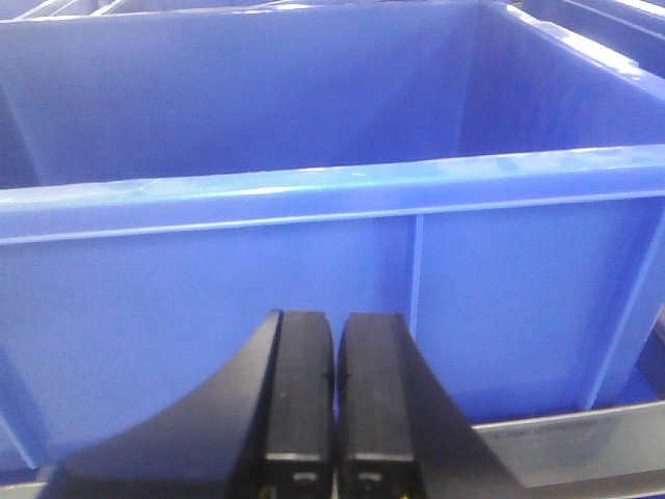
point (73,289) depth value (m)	0.217
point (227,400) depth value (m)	0.081
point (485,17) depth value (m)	0.463
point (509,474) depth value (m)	0.069
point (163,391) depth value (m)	0.258
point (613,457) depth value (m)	0.294
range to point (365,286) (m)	0.233
